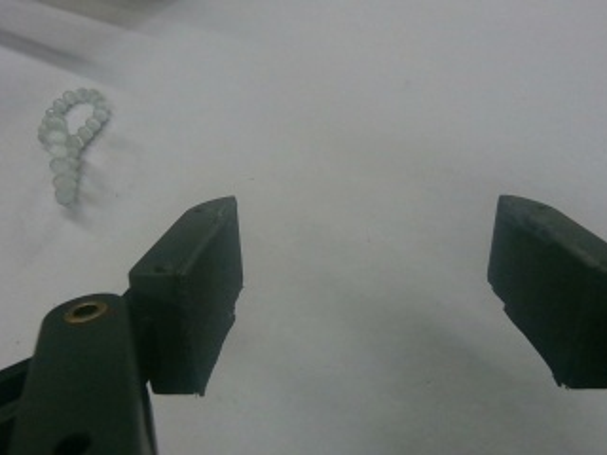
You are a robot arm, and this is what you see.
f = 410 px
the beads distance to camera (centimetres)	18
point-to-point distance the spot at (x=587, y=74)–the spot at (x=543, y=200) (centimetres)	8
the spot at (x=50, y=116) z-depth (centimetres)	20
